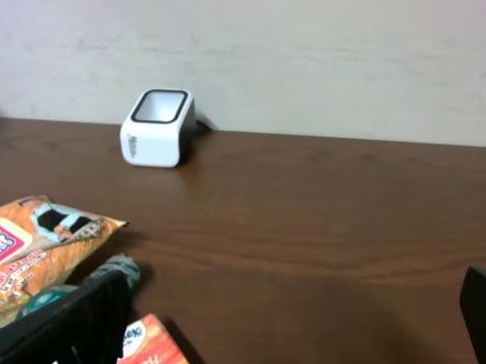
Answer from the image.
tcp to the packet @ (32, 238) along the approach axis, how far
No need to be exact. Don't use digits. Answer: six inches
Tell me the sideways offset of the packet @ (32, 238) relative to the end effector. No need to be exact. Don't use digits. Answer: left nine inches
